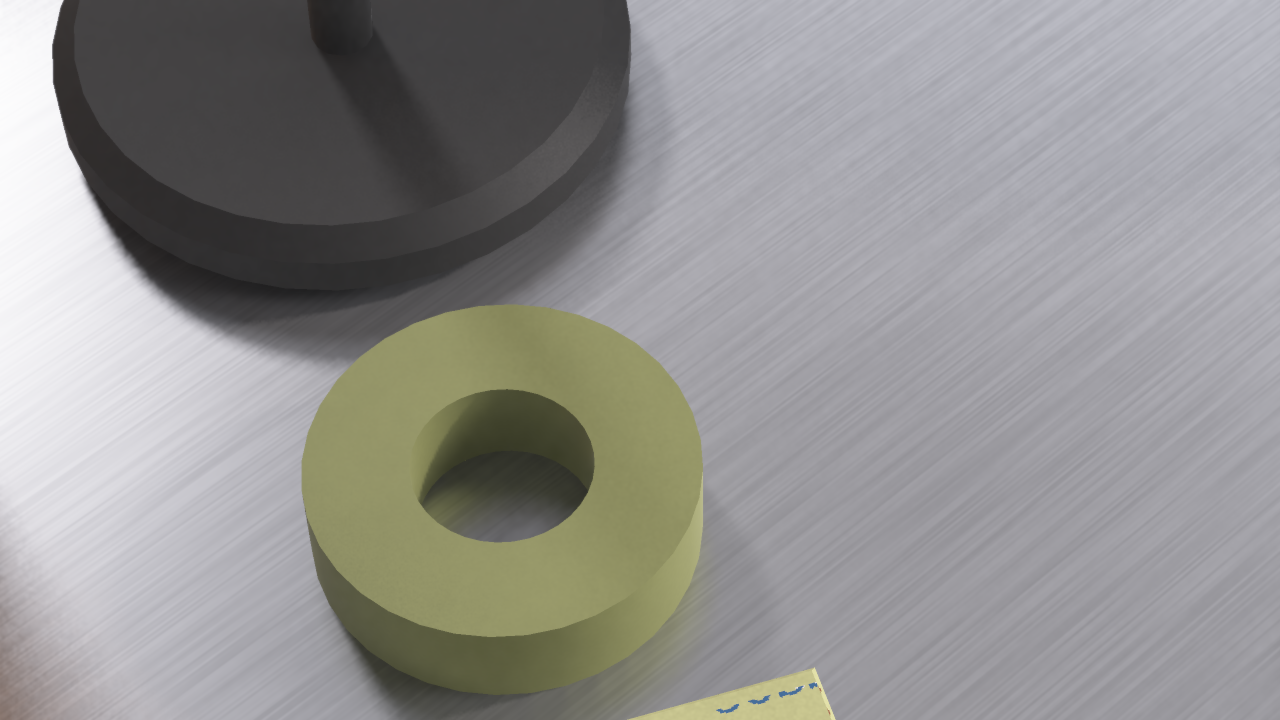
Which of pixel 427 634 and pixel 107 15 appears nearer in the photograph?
pixel 427 634

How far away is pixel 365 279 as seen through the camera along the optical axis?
59.3 cm

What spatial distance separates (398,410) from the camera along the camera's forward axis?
0.562 metres

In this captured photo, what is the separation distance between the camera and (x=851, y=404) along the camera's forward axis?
585 mm

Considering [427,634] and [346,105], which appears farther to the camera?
[346,105]

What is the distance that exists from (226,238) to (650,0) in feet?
0.350

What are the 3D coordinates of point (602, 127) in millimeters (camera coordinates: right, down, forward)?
(-7, -44, 608)

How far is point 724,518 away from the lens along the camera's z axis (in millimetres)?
570

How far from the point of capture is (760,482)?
0.575 metres

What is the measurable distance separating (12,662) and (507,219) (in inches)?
4.79

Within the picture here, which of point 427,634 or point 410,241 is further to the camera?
point 410,241

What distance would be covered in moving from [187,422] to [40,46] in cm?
9.9

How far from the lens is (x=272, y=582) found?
1.849 feet

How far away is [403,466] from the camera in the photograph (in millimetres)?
555

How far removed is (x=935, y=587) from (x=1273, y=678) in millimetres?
60

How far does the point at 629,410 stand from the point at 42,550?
0.107m

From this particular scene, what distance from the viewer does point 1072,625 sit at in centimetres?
55.6

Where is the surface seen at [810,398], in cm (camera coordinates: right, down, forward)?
(3.1, 0.7, 58.5)

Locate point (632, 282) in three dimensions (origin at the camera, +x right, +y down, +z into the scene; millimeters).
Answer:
(-1, -14, 602)

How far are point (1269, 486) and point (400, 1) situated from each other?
0.620 feet

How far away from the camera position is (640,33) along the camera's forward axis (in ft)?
2.095
